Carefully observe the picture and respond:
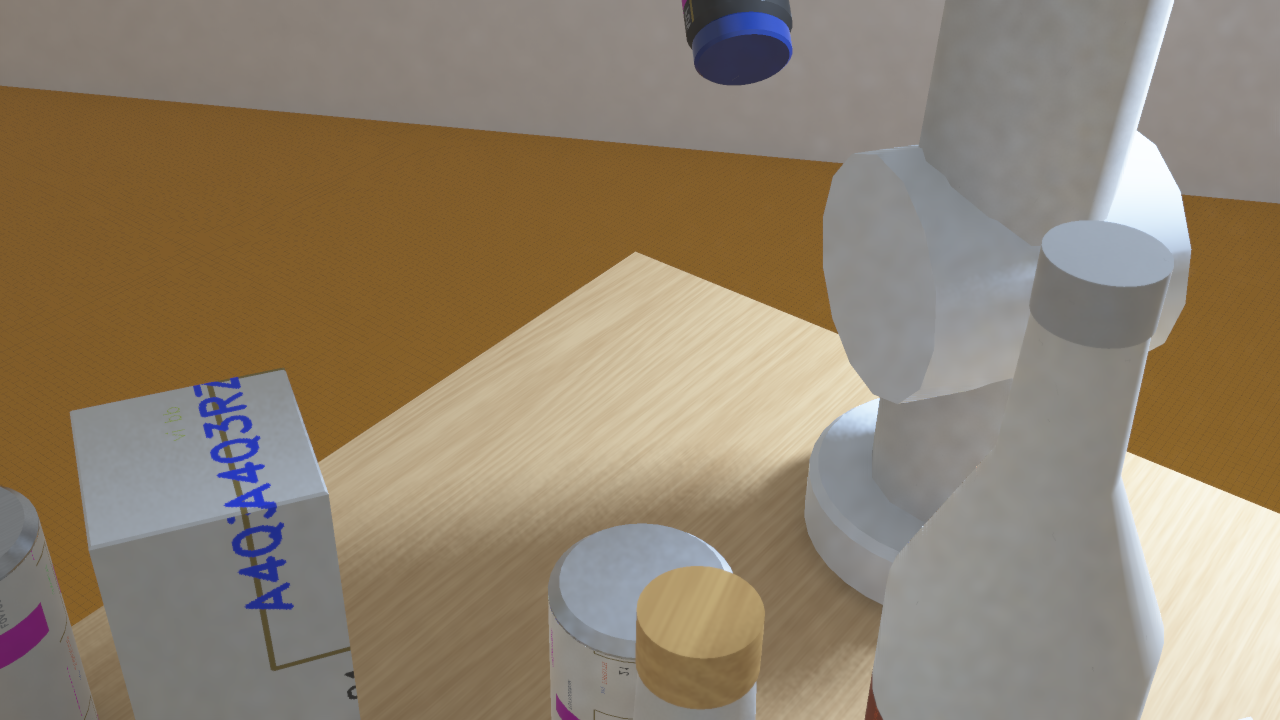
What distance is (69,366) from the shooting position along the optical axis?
2.041m

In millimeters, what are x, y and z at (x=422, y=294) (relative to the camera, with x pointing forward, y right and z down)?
(2210, -334, -101)

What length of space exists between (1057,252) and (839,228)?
11.59 inches

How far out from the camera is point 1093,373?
339 millimetres

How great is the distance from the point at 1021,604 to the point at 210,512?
0.225 m

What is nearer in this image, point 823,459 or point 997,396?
point 997,396

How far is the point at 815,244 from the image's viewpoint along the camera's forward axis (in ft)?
7.722

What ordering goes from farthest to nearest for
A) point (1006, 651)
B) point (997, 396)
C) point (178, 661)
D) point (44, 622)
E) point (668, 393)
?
1. point (668, 393)
2. point (997, 396)
3. point (44, 622)
4. point (178, 661)
5. point (1006, 651)

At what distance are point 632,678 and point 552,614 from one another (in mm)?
36

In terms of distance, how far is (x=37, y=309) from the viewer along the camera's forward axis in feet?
7.081

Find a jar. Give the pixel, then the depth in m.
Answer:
(738, 38), 0.813 m

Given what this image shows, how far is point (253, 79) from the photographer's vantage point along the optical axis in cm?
269.2

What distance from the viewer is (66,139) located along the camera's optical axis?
8.569 feet

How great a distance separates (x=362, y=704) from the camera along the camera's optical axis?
0.609 metres

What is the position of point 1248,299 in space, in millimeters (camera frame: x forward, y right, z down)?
(2240, 946, -94)

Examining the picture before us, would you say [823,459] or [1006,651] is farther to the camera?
[823,459]

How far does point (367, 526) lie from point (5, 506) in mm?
203

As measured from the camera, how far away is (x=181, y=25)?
2652 millimetres
